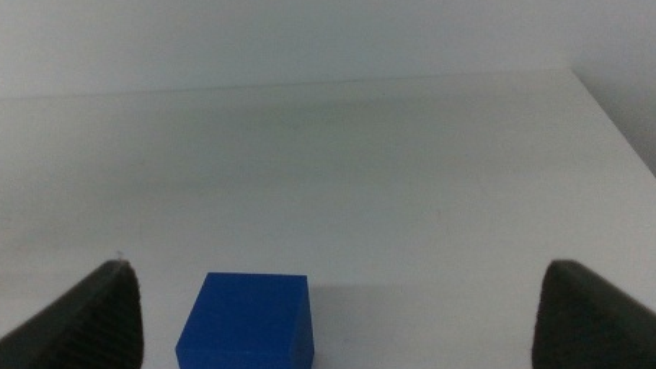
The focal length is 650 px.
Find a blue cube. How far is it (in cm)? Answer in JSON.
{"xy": [244, 346], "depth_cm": 27.7}
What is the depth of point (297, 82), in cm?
63.7
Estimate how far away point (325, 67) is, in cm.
62.8
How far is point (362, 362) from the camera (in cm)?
32.4
